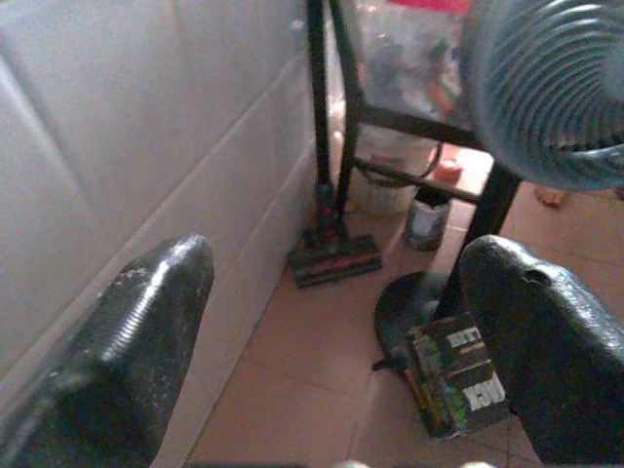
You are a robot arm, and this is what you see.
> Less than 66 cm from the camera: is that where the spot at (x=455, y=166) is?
nope
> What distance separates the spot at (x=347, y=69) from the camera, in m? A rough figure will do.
~0.73 m
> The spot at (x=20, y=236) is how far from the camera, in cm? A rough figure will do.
~32 cm
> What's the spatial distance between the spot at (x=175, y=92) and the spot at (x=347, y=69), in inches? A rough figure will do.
~16 in
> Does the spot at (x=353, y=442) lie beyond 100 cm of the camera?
nope
